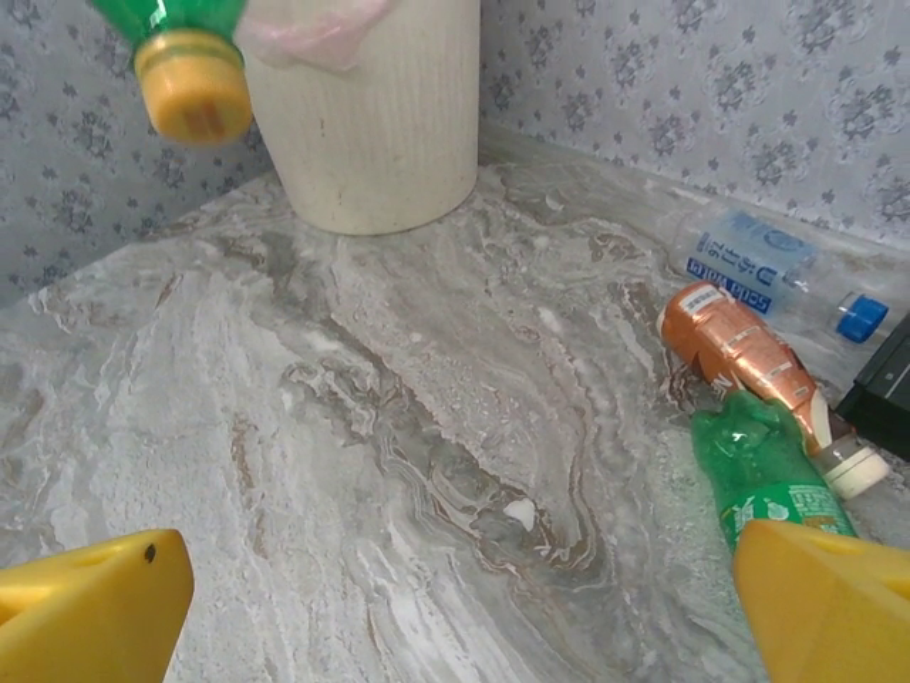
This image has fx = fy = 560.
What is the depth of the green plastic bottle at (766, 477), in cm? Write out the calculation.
True size ≈ 5.4 cm
Edges: (716, 503), (806, 458)
Apparent size = √((806 − 716)² + (503 − 458)²) = 101 px
Depth = focal length × true size / apparent size = 560 × 5.4 / 101 = 29.9 cm
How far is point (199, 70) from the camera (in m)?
0.162
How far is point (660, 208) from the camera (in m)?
0.576
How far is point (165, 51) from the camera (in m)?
0.160
